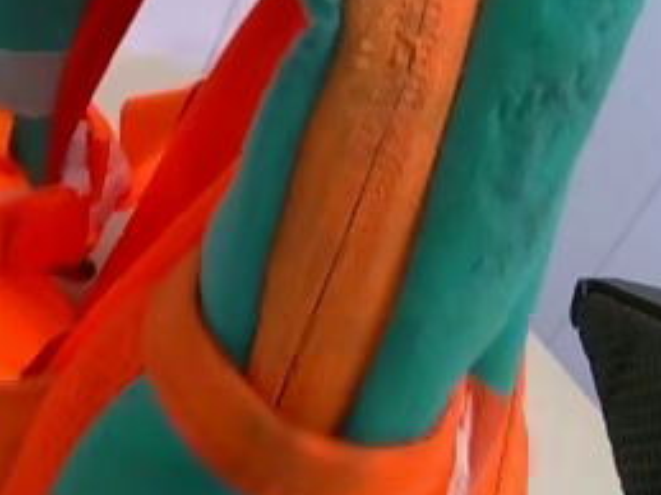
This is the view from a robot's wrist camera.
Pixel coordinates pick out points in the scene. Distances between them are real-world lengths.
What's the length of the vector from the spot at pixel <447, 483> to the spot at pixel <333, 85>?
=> 0.06 m.
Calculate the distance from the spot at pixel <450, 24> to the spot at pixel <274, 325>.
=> 0.04 m.
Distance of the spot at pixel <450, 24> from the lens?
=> 0.11 m.
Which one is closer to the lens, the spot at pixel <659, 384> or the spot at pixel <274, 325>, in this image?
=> The spot at pixel <659, 384>.
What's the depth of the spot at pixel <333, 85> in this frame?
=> 0.11 m.
